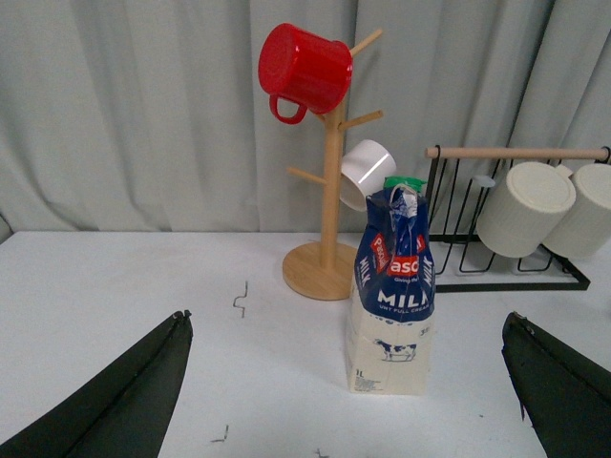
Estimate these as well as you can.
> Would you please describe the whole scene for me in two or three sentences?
A milk carton with a dark blue top stands on a white surface, in front of a wooden mug tree holding a red mug and a white mug. To the right is a black wire rack with a wooden rail and white cups on it. A pale grey curtain hangs behind everything, and two dark gripper fingers reach in from the left and right edges.
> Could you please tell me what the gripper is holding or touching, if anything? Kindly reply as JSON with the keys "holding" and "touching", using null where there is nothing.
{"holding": null, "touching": null}
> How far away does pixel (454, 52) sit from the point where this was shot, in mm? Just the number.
469
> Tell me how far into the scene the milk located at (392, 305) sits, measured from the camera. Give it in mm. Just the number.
295
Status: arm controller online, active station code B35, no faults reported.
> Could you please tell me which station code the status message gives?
Station code B35
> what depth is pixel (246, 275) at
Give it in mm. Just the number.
531
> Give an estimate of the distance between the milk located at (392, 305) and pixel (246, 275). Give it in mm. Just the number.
279
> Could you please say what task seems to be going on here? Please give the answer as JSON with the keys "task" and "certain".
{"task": "possibly reaching for the milk carton between the open gripper fingers", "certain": false}
